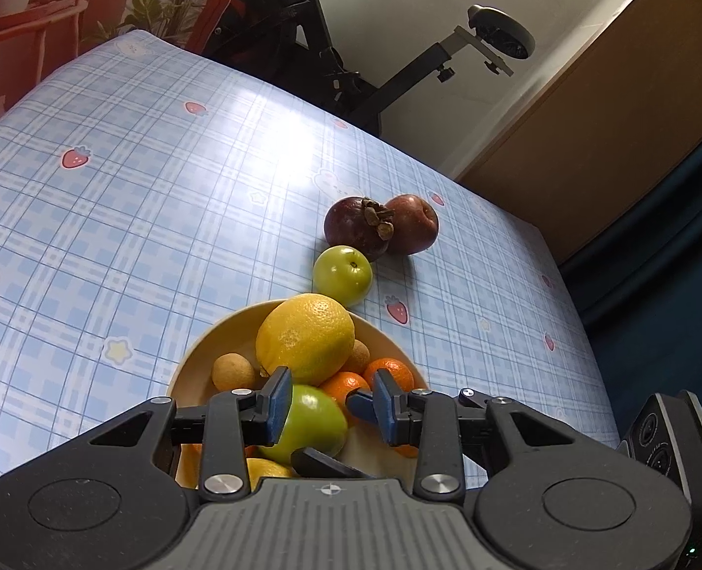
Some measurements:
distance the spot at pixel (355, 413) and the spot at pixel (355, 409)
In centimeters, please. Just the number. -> 0.4
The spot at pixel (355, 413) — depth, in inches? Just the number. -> 8.3
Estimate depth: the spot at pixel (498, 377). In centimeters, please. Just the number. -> 37.2
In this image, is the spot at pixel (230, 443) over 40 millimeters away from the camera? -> yep
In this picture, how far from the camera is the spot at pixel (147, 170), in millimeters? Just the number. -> 268
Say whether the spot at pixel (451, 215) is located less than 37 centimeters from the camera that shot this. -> nope
